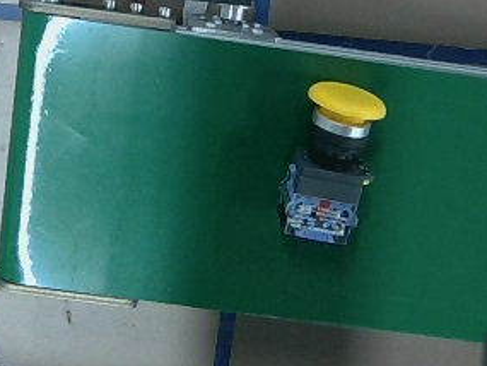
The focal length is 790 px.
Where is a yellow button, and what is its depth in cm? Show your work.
Position in the image: (347, 105)
Edges: (307, 95), (384, 112)
Size in pixels = √((384 − 307)² + (112 − 95)²) = 79 px
Actual size ≈ 3.8 cm
Distance = focal length × actual size ÷ size in pixels = 790 × 3.8 ÷ 79 = 38.0 cm
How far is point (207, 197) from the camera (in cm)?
41.9
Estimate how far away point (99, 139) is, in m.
0.414
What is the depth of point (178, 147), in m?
0.415
